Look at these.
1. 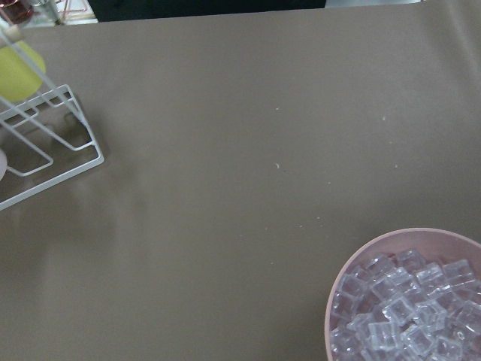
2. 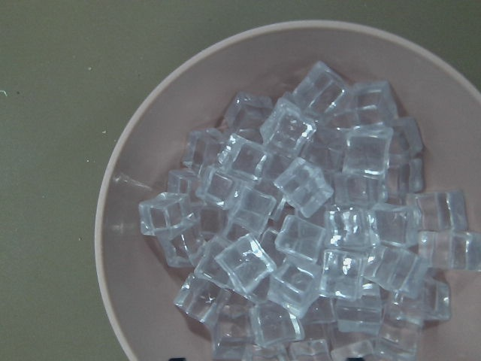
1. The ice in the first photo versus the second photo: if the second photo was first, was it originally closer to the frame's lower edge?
no
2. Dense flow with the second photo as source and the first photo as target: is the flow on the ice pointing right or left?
right
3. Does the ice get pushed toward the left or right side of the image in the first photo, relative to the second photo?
right
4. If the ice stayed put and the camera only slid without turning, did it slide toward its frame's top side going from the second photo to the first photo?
yes
